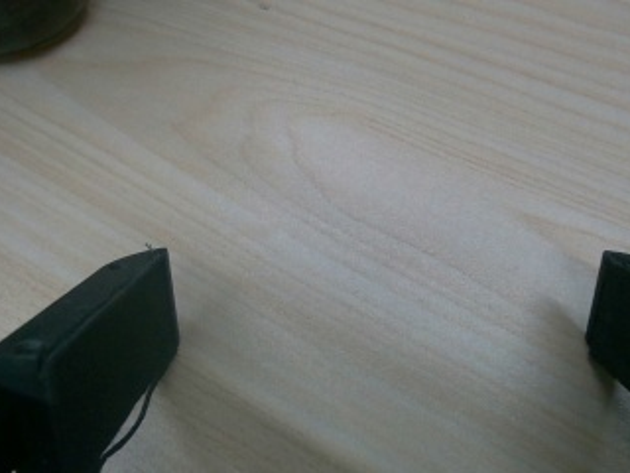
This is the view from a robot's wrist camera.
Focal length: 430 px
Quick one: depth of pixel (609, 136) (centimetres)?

~12.0cm

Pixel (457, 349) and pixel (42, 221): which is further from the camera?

pixel (42, 221)

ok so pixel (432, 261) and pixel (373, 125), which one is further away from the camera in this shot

pixel (373, 125)

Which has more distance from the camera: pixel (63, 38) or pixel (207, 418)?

pixel (63, 38)

